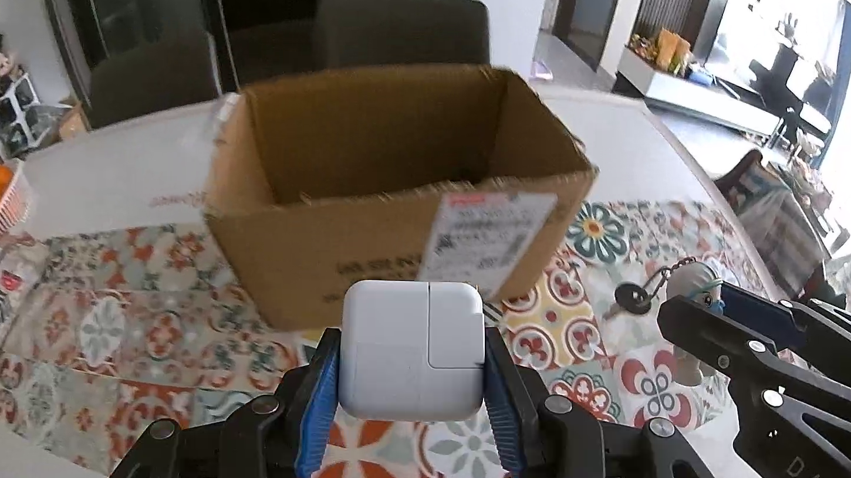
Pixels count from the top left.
Measured point to point, the open cardboard box at (380, 177) and the white square power adapter at (413, 350) are 27.9 centimetres apart.
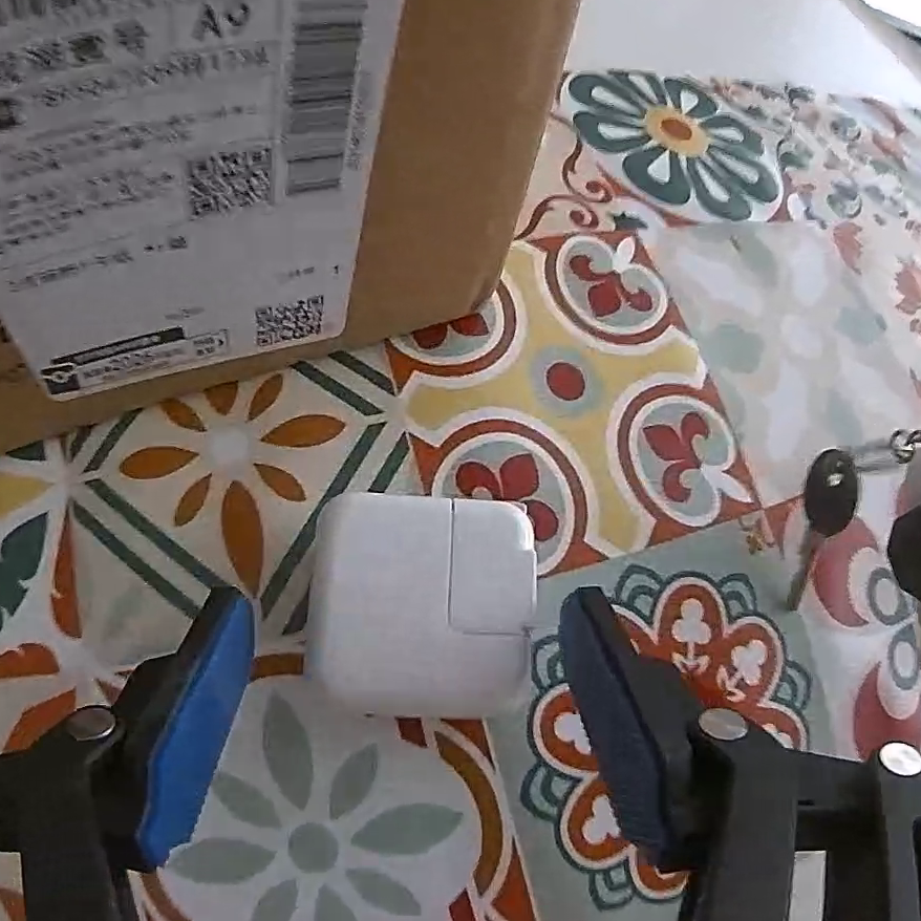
Measured point to point, the white charger cube at (423, 605) and the cardboard box at (97, 91) are 10.4 centimetres apart.
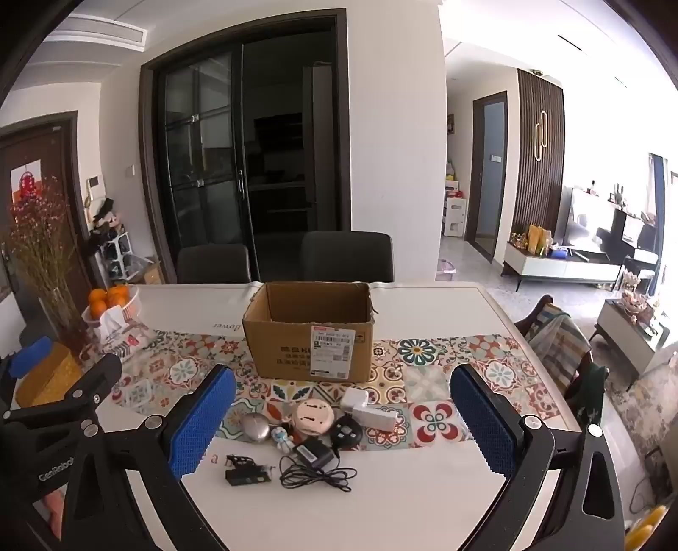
Measured point to point, the black rectangular gadget at (246, 477) and the table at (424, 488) are 27.2 centimetres apart.
